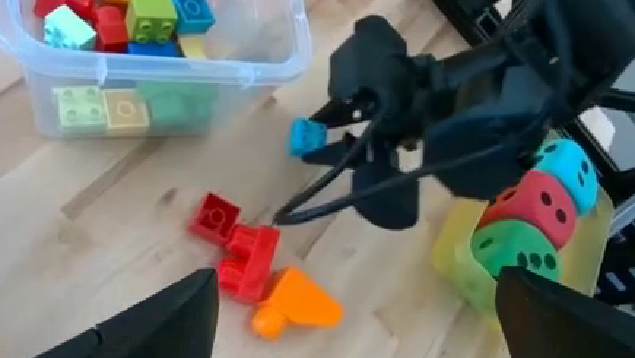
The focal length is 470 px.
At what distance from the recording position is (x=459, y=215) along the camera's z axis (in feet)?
1.752

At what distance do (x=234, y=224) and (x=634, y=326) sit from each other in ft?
1.128

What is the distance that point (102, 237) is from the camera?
0.362m

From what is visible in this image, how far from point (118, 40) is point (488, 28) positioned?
1.727 ft

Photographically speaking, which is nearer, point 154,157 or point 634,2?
point 634,2

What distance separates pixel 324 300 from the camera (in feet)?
1.330

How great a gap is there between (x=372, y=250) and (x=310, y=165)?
0.357 ft

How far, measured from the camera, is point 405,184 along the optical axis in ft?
1.184

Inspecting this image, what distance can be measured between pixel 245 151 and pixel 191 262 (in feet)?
0.387

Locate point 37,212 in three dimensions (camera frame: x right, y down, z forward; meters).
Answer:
(-0.206, 0.025, 0.345)

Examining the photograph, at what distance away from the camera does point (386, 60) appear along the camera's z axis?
34.6 cm

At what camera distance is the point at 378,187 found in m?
0.353

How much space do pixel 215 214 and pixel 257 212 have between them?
0.049m

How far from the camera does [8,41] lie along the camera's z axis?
0.779 ft

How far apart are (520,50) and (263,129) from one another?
0.819 ft

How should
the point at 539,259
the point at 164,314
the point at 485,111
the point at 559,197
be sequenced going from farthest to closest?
the point at 559,197, the point at 539,259, the point at 485,111, the point at 164,314

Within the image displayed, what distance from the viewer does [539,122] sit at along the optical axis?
271mm

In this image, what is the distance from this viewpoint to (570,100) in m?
0.305

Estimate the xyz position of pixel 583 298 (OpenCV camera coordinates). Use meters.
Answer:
(0.049, 0.022, 0.085)

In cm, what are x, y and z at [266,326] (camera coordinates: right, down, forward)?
(-4.1, 12.0, 37.8)

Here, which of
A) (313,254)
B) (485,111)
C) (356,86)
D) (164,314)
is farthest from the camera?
(313,254)

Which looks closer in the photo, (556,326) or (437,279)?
(556,326)

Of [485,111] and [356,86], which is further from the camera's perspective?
[356,86]
